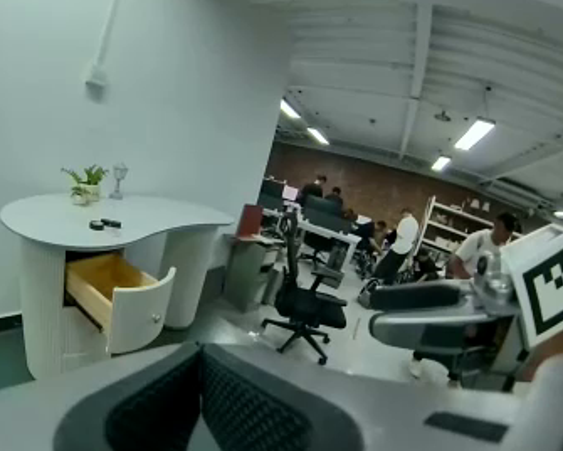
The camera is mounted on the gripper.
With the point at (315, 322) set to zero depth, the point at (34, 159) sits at -53.8 in.
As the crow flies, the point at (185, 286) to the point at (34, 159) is 42.9 in.
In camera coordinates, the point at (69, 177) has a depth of 36.3 in.
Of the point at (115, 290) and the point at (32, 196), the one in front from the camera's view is the point at (115, 290).
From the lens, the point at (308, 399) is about 2.7 in away.
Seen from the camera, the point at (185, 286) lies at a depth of 56.6 in.
